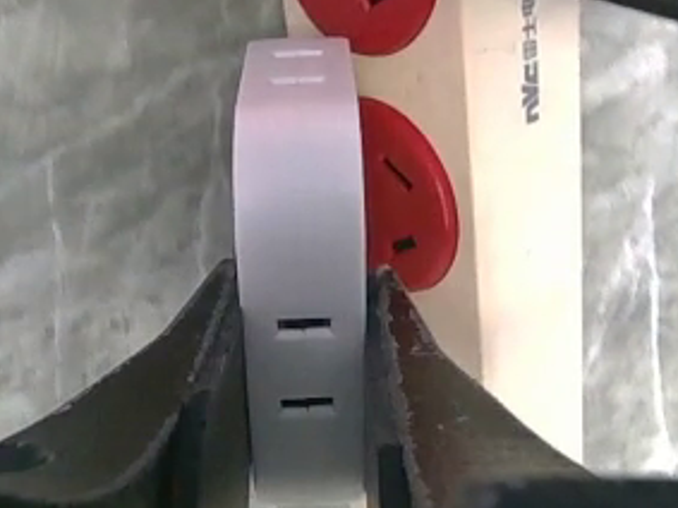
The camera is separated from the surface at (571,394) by 18.0 centimetres.
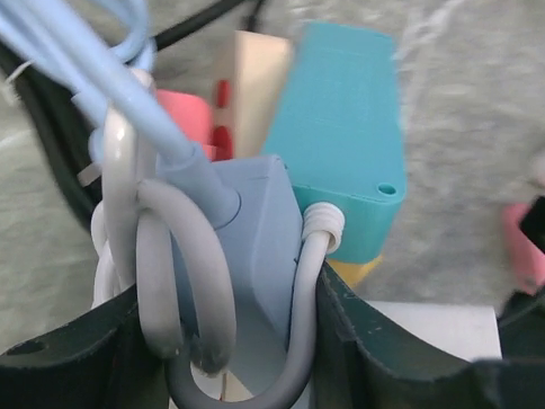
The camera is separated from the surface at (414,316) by 14.0 centimetres.
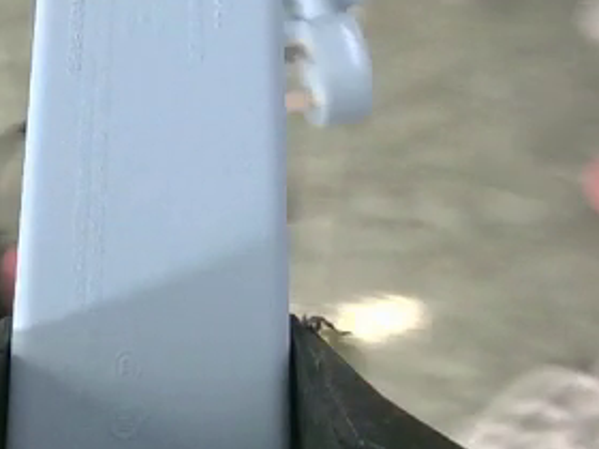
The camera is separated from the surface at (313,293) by 49.8 centimetres.
